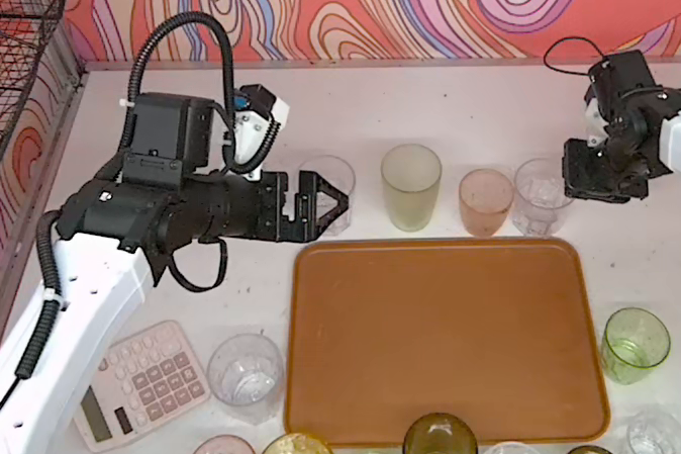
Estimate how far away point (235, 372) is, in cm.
86.5
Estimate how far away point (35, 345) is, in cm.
46.1
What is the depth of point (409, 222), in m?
1.01
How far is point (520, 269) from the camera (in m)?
0.98
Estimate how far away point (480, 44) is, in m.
1.26
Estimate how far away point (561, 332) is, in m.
0.94
